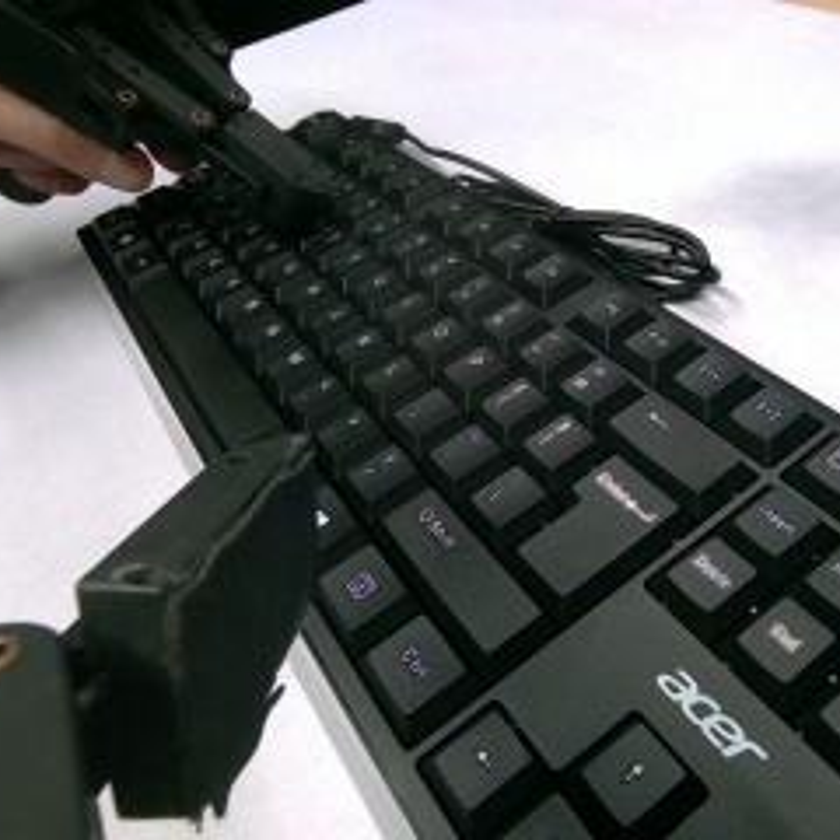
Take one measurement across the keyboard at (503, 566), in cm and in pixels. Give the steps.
Real size ≈ 12.6 cm
Endpoints: (320, 666), (809, 400)
Size in pixels = √((809 - 320)² + (666 - 400)²) = 557 px
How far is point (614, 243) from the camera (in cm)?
27.6
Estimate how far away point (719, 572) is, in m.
0.154
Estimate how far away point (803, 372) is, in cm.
21.9
